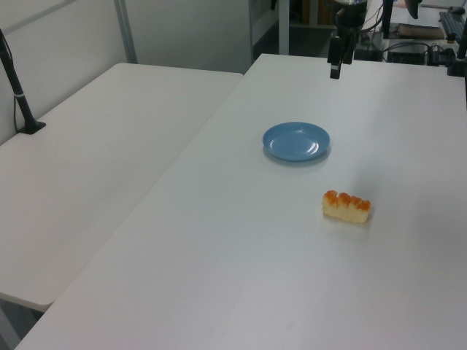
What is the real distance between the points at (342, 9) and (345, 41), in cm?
7.0
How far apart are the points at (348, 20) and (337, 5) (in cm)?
4.0
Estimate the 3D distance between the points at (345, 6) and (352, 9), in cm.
2.6
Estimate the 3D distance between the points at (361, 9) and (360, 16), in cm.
1.4
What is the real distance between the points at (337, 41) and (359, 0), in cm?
9.2
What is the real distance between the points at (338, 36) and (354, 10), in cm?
6.1
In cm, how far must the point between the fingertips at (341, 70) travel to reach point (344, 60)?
4.4
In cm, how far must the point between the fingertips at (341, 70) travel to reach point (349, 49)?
5.6
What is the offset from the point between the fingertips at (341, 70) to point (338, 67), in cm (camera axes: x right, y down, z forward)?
-2.0, 0.6, -5.4
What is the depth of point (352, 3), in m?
0.94
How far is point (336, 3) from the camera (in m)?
0.98
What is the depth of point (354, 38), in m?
1.02
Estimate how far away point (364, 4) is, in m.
0.97
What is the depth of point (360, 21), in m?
0.97
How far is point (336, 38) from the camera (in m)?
0.97
